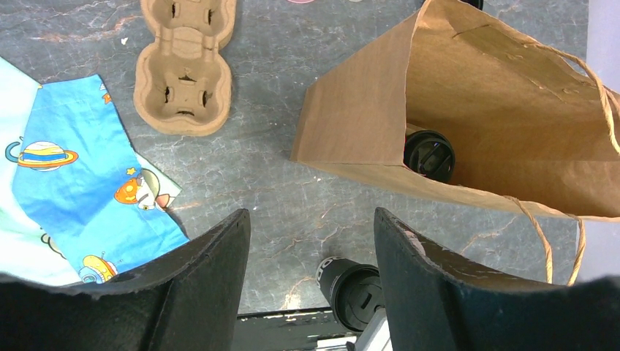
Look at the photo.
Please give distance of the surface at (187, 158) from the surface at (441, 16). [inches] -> 14.2
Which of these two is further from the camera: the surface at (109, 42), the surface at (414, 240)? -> surface at (109, 42)
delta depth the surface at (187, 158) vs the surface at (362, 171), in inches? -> 5.1
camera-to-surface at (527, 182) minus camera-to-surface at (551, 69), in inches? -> 4.4
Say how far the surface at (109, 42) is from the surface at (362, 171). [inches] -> 14.8
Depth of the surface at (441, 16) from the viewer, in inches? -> 9.7
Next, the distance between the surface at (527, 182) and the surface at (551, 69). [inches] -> 6.3
